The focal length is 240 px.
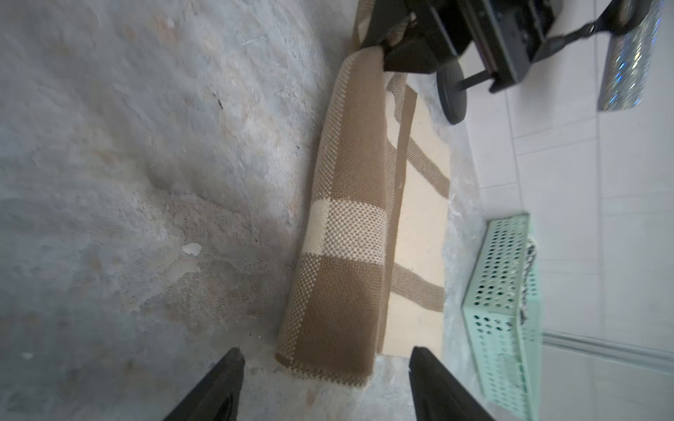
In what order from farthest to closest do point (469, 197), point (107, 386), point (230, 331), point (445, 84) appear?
point (469, 197) → point (445, 84) → point (230, 331) → point (107, 386)

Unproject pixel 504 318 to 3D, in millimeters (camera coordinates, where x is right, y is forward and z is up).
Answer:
(278, 373, -149)

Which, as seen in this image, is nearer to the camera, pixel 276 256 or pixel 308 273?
pixel 308 273

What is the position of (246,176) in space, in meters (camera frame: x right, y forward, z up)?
(-0.054, 0.155, 0.025)

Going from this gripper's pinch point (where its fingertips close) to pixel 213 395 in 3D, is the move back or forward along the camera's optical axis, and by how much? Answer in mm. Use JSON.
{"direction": "back", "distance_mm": 25}

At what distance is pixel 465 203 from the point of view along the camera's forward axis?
1.536 ft

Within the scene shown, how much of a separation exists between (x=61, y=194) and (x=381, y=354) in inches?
10.10

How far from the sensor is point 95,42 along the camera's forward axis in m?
0.108

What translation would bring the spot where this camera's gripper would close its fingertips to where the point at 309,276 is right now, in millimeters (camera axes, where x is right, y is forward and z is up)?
(-12, 42, 19)

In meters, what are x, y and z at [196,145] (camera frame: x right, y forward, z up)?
(-0.076, 0.135, 0.039)

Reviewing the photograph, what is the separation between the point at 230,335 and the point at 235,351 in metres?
0.057

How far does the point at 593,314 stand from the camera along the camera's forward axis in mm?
604

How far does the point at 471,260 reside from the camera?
471mm

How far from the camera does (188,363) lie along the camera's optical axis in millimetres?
124

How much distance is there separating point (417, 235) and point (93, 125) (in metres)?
0.304

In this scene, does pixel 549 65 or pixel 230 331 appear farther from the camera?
pixel 549 65

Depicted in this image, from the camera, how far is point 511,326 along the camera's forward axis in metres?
0.370

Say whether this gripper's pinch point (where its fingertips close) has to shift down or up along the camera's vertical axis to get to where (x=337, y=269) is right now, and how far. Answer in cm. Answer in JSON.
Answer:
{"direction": "up", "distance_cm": 2.3}

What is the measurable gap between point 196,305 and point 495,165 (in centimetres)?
63.7

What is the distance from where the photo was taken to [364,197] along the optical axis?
0.145 m

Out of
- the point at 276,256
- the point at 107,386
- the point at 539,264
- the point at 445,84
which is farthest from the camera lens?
the point at 539,264

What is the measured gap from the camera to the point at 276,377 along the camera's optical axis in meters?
0.158

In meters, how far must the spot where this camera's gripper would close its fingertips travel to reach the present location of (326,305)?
0.036

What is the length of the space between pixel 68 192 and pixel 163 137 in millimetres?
45

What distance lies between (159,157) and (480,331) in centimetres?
50.3

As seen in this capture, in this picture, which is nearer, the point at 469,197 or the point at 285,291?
the point at 285,291

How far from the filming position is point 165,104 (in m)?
0.126
